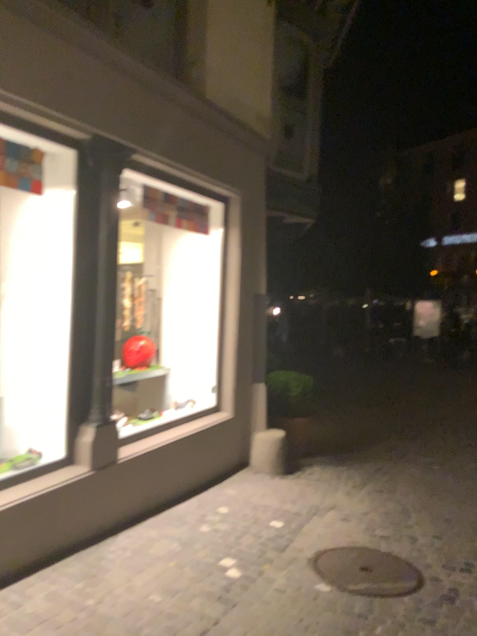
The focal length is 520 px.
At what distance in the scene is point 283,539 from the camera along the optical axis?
3947 mm

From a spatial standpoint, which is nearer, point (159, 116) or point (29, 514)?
point (29, 514)

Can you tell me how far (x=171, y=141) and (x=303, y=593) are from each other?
3.47 metres

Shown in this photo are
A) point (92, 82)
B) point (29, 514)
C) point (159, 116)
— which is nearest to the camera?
point (29, 514)

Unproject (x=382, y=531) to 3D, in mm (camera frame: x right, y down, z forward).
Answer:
(1154, 1756, 4145)

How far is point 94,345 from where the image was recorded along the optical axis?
12.1 feet

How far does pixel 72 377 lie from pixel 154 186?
174cm

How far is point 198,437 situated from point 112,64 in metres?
3.24

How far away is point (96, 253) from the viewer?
145 inches

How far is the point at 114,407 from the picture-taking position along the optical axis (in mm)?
4895

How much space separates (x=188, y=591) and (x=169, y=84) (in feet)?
12.6

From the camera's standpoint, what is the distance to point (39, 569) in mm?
3262

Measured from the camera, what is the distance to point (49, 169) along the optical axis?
356 cm

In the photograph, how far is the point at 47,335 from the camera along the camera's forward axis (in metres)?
3.59

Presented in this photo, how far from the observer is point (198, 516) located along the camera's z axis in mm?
4293

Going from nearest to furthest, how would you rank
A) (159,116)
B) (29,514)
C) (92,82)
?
(29,514), (92,82), (159,116)

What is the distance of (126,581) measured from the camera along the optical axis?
3158 millimetres

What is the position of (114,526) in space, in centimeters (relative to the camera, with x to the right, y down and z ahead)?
(-93, 162, 391)

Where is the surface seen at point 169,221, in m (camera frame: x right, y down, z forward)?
(-0.63, -0.83, 4.79)

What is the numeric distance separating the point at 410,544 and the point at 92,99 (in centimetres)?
392

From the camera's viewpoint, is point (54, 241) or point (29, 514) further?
point (54, 241)

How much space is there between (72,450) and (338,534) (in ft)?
7.02
